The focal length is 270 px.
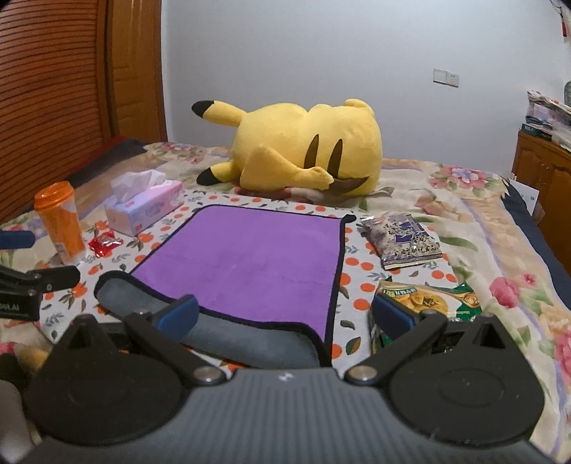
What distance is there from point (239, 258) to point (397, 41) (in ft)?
5.30

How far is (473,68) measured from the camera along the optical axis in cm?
109.0

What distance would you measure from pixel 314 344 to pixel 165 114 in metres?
2.17

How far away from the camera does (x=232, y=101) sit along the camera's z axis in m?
1.67

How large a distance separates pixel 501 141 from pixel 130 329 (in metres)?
2.00

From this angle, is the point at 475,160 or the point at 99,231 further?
the point at 475,160

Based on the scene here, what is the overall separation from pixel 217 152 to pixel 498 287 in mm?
1000

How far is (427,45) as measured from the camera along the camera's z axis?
112.7 centimetres

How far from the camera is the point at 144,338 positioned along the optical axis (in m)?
0.07

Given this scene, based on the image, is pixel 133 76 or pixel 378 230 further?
pixel 133 76

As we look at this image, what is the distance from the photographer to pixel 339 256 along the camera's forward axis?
407 millimetres

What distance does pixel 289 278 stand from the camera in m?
0.36

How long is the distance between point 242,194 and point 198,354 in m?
0.47

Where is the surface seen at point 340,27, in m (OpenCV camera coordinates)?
(0.331, -1.274, 1.229)

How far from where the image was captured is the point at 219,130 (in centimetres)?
180.9

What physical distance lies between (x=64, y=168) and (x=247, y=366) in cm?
94.7

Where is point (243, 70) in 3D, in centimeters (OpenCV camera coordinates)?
(-29.3, -111.3, 153.2)

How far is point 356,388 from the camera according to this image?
0.05 metres

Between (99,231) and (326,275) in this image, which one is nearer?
(326,275)

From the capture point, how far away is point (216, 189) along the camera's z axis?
2.225ft

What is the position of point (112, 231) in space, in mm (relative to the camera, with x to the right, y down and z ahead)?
(-349, -7, 444)

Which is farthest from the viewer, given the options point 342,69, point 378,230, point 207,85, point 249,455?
point 207,85

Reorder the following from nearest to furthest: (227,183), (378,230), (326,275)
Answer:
(326,275)
(378,230)
(227,183)
